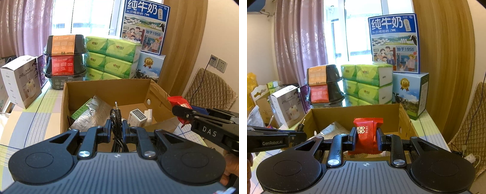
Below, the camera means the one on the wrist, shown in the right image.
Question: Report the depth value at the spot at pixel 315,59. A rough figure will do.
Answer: 4 feet.

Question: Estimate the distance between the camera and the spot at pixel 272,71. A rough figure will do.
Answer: 4 feet.

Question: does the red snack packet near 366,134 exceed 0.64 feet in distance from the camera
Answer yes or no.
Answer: No.

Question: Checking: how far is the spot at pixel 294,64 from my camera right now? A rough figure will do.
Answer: 4 feet.

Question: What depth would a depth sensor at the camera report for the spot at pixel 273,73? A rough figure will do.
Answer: 5 feet.

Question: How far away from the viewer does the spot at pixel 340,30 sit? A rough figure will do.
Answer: 4 feet.

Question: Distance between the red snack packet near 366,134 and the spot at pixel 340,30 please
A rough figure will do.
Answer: 5 feet.

